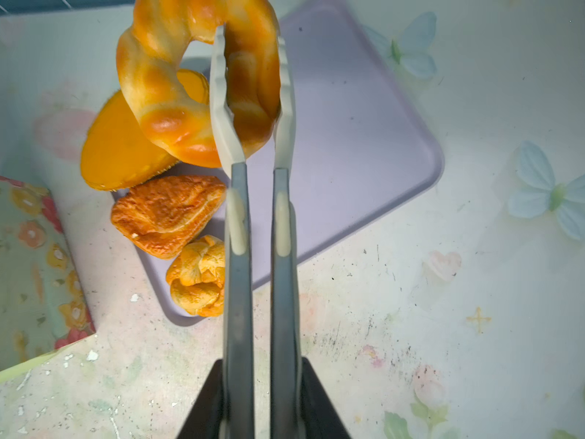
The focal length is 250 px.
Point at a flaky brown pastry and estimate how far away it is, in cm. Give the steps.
Location: (168, 207)
Edges: (133, 242), (198, 176)
Size in the image = √((198 - 133)² + (242 - 176)²) = 93 px
Real size ≈ 10.7 cm
Distance from the camera = focal length · real size / size in the image = 250 · 10.7 / 93 = 28.8 cm
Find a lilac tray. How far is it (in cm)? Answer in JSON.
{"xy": [368, 153], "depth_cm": 30.6}
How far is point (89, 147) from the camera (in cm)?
28.0
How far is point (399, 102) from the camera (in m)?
0.305
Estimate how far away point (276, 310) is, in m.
0.078
